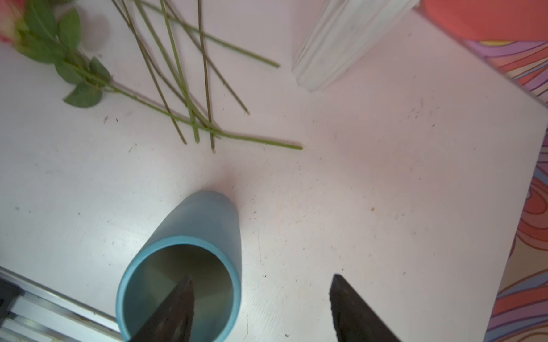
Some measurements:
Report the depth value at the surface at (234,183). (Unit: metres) About 0.345 meters.
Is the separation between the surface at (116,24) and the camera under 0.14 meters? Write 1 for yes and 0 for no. 0
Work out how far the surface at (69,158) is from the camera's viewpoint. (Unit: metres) The camera is 0.290 meters from the surface at (69,158).
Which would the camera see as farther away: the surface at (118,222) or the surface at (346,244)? The surface at (346,244).
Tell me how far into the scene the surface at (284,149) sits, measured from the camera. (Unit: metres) Its depth is about 0.367 meters.
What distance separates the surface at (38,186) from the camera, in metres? The surface at (38,186) sits about 0.279 meters away.
